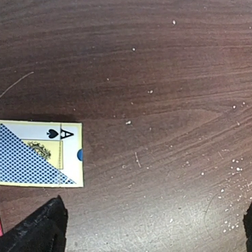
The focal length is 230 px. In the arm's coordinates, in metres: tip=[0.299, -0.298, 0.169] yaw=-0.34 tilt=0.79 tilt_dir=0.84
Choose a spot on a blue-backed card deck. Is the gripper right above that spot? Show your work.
Blue-backed card deck: pixel (40, 154)
Spot straight below the gripper: (103, 183)
Error right in the picture ≈ -0.068 m
Error up in the picture ≈ 0.028 m
Picture right, in the arm's axes = (cos(yaw), sin(yaw)) = (cos(-0.34), sin(-0.34)) = (0.943, -0.333)
Picture up, in the arm's axes = (-sin(yaw), cos(yaw)) = (0.333, 0.943)
Move = error right × picture right + error up × picture up = -0.068 × (0.943, -0.333) + 0.028 × (0.333, 0.943) = (-0.055, 0.049) m
New position = tip + move = (0.299, -0.298) + (-0.055, 0.049) = (0.244, -0.249) m
Distance to move = √((-0.055)² + 0.049²) = 0.074 m
Lined up (within 0.02 m)? 0.074 ≥ 0.02, so no
